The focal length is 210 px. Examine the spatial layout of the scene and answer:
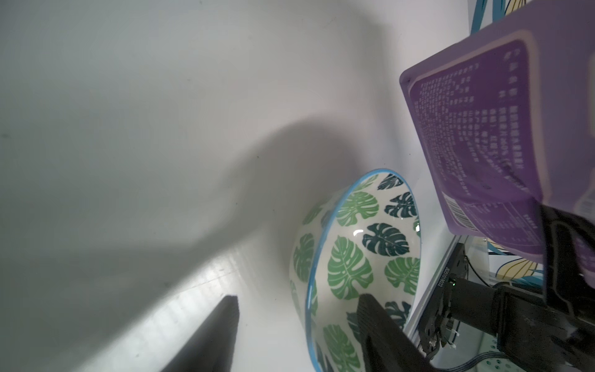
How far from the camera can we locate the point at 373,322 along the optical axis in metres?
0.08

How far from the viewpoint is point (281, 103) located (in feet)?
0.45

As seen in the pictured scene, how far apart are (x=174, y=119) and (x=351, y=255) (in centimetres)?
16.2

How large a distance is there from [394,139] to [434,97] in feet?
0.25

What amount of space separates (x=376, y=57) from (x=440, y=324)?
0.38 meters

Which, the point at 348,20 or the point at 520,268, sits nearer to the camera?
the point at 348,20

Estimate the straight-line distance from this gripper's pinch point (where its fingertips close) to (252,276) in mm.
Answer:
49

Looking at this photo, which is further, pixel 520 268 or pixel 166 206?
pixel 520 268

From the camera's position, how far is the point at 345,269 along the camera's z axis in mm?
180

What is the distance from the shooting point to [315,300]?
0.16m

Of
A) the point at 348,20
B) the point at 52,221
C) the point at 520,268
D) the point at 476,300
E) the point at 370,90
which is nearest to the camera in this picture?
the point at 52,221

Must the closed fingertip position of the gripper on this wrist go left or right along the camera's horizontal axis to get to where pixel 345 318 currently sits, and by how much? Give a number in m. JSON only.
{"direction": "right", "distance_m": 0.037}

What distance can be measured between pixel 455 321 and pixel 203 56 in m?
0.56

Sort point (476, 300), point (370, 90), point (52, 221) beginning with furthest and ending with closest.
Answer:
point (476, 300)
point (370, 90)
point (52, 221)

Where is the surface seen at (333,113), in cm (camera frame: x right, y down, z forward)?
(3.0, -5.4, 16.9)

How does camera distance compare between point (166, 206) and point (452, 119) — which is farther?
point (452, 119)

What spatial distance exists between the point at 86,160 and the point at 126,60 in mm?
42

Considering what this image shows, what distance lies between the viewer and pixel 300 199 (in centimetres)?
15.5

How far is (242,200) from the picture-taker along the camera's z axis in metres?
0.12

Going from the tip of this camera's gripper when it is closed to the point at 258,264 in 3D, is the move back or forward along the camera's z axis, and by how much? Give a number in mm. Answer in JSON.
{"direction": "forward", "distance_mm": 41}

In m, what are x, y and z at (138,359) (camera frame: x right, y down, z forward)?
(-0.076, 0.078, 0.099)

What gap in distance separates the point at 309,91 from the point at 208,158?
0.09 metres

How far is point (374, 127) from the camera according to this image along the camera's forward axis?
8.10 inches

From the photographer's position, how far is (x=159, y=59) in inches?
3.75

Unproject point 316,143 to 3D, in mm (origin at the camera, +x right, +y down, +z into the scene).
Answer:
(15, -30, 160)

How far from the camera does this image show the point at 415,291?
16.6 cm

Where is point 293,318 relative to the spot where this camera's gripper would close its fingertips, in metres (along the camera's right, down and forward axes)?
(-0.003, 0.045, 0.063)
